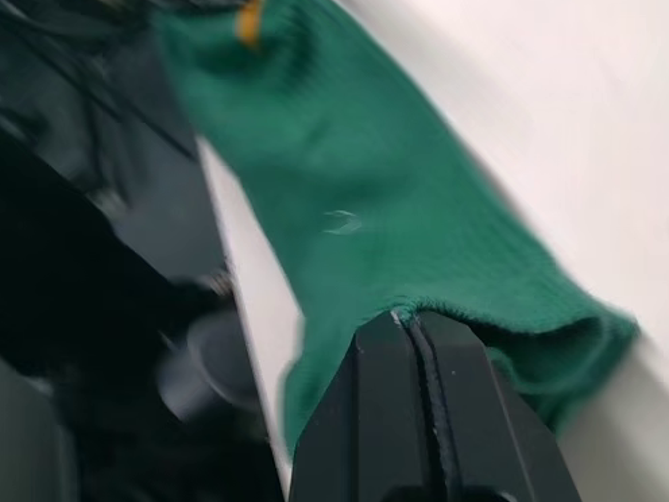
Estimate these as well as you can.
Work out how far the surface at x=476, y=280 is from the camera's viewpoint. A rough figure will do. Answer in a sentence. The distance between the lens and the surface at x=476, y=280 is 147 mm.
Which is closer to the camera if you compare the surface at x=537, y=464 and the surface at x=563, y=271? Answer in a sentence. Of the surface at x=537, y=464 and the surface at x=563, y=271, nearest the camera position is the surface at x=537, y=464.
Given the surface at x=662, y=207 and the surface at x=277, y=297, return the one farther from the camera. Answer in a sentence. Of the surface at x=662, y=207 and the surface at x=277, y=297, the more distant from the viewpoint is the surface at x=277, y=297.
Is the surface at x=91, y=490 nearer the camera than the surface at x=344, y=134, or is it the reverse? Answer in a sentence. Depth-wise, of the surface at x=91, y=490 and the surface at x=344, y=134, the nearer is the surface at x=344, y=134.
